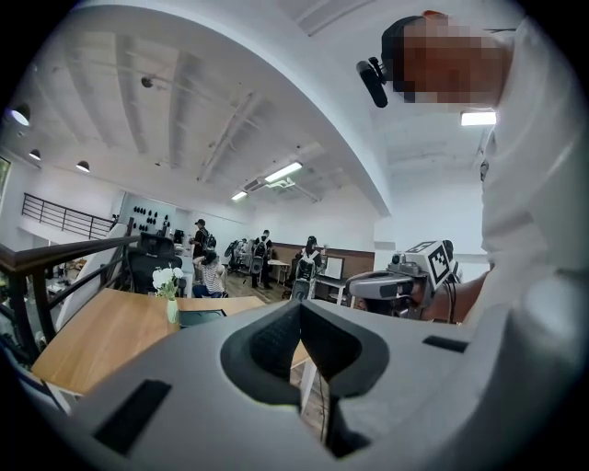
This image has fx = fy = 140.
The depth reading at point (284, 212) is 4.89 m.
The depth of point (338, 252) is 3.33 m.
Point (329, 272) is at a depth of 2.70 m.
